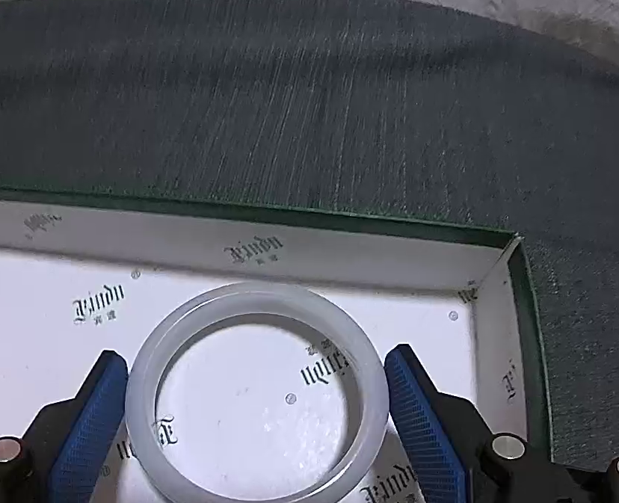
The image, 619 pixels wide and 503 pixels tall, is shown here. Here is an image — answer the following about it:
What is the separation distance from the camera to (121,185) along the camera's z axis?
0.621 ft

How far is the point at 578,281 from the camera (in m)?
0.167

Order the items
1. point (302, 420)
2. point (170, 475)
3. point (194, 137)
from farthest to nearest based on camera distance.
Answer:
point (194, 137)
point (302, 420)
point (170, 475)

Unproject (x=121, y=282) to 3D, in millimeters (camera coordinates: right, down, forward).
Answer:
(-63, 11, 145)

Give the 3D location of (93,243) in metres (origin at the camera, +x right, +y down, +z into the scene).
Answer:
(-0.071, -0.003, 0.140)

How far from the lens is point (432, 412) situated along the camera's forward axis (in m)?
0.088

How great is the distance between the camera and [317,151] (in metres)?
0.206

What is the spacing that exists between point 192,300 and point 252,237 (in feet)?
0.085

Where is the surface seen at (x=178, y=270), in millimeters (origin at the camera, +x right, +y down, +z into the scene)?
(-43, 7, 148)

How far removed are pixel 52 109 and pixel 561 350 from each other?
0.864 ft

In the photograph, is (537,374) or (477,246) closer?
(537,374)

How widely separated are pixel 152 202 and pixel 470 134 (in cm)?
16.3

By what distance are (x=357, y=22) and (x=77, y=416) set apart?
10.41 inches

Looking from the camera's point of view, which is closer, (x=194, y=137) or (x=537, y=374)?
(x=537, y=374)

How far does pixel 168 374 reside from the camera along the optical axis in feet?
0.426

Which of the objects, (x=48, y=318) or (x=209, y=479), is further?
(x=48, y=318)

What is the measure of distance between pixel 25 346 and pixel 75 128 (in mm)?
123

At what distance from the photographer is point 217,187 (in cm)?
19.2

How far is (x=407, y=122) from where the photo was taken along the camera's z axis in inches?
8.65

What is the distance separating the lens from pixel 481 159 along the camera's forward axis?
208 millimetres

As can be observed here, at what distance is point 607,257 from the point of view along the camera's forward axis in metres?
0.176

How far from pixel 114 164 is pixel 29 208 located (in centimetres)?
7.1

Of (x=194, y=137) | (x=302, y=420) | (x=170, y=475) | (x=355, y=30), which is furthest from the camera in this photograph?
(x=355, y=30)
